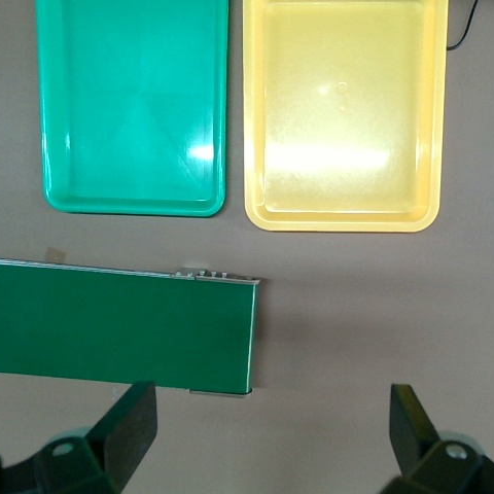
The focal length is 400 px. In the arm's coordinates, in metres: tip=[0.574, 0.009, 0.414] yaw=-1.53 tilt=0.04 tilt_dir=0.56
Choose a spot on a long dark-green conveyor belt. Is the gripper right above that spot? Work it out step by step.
Long dark-green conveyor belt: pixel (96, 324)
Spot straight below the gripper: (298, 265)
Offset right in the image ≈ -0.266 m
Offset up in the image ≈ -0.065 m
Image right, in the arm's axes = (cos(yaw), sin(yaw)) = (cos(-1.53), sin(-1.53)) = (0.041, -0.999)
Image up, in the arm's axes = (-sin(yaw), cos(yaw)) = (0.999, 0.041)
Move = offset right * image right + offset up * image up = -0.266 * (0.041, -0.999) + (-0.065) * (0.999, 0.041) = (-0.076, 0.263) m
Goal = tip + move = (0.574, 0.009) + (-0.076, 0.263) = (0.498, 0.272) m
Length of the move = sqrt((-0.076)^2 + 0.263^2) = 0.274 m
Lined up (within 0.02 m)? 0.274 >= 0.02, so no
